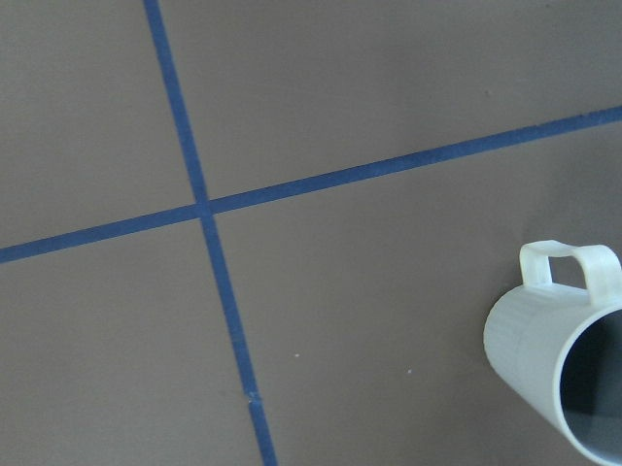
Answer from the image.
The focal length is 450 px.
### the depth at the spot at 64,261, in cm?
31.2 centimeters

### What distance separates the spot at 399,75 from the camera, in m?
0.307 meters

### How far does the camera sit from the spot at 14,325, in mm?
313 millimeters

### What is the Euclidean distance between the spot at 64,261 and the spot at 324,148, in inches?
7.7 inches

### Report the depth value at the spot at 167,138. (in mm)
308 millimeters

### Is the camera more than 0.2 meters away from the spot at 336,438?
yes

